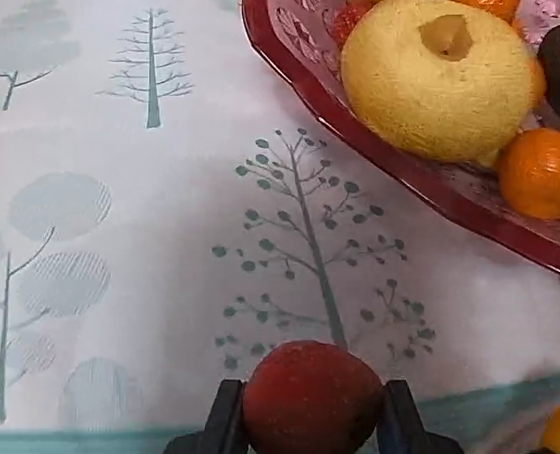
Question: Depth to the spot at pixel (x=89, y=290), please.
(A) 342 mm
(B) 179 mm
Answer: B

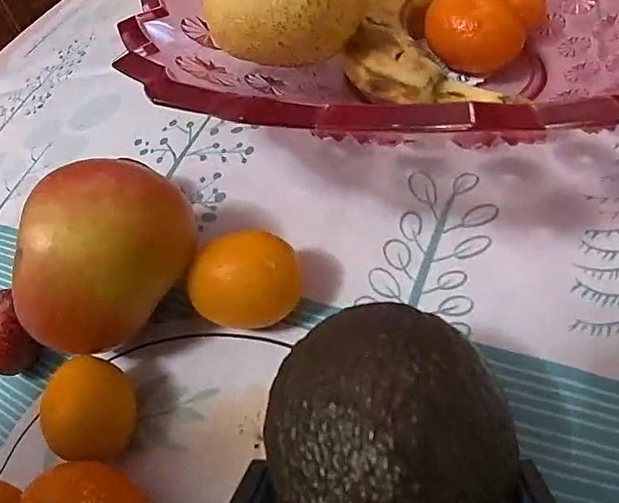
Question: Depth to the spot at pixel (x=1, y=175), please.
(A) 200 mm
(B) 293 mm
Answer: B

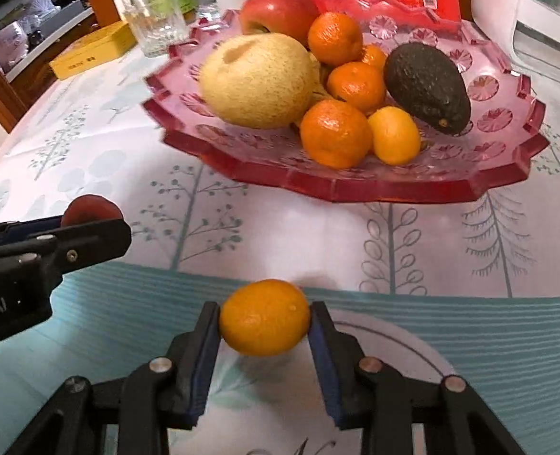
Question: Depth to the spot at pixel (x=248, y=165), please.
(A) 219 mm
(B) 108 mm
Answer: B

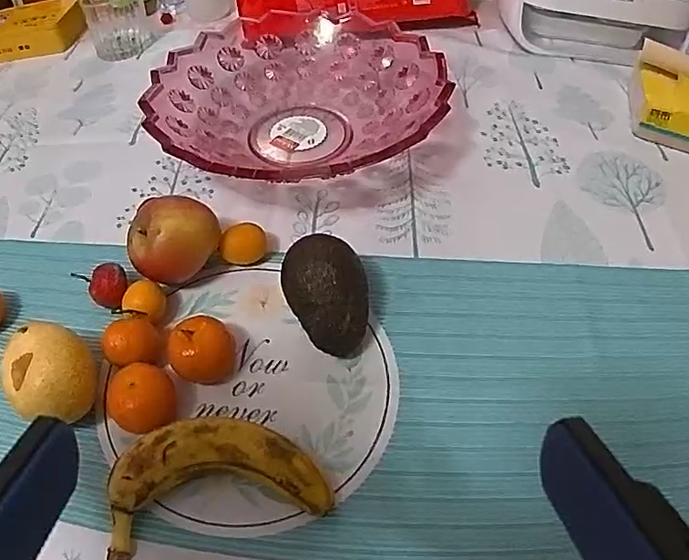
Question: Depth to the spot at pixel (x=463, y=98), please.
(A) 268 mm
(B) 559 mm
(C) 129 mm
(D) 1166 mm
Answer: B

